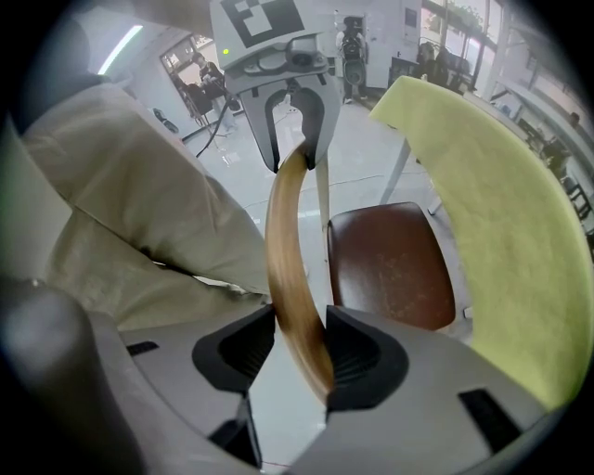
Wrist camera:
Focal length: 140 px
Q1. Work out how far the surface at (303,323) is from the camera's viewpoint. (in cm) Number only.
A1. 8.8

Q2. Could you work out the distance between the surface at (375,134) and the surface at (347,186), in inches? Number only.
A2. 42.0

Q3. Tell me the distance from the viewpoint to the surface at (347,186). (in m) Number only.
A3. 1.020

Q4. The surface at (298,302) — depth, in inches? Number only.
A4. 3.6

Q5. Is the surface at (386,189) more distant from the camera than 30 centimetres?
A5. Yes.

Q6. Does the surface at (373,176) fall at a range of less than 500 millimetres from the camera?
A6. No.

